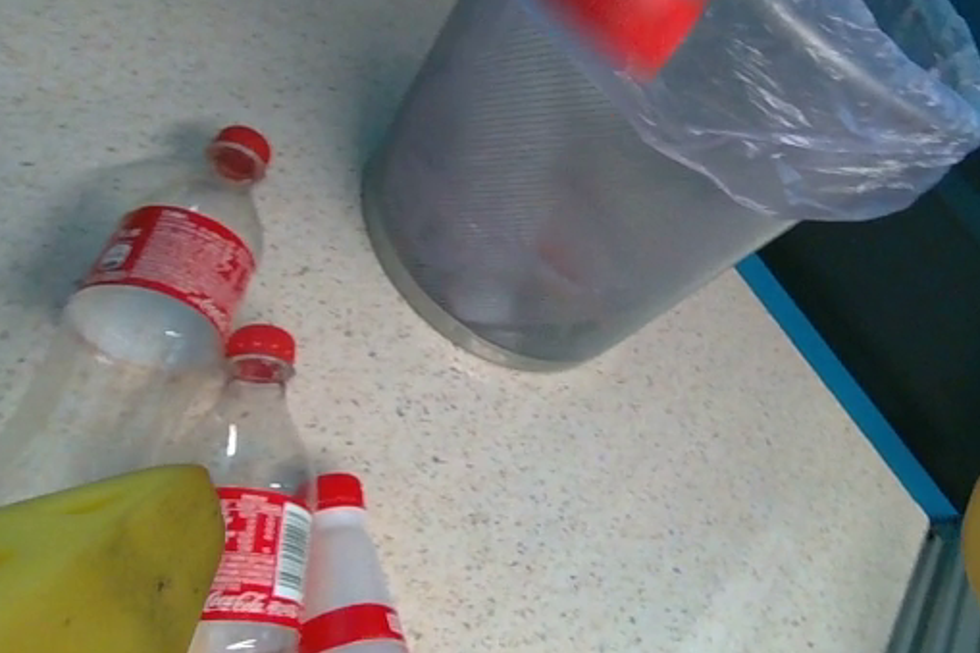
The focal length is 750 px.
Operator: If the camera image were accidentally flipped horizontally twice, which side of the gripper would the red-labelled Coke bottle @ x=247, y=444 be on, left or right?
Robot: Left
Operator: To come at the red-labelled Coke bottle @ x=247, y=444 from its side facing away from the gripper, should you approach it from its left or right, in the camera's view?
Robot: Left
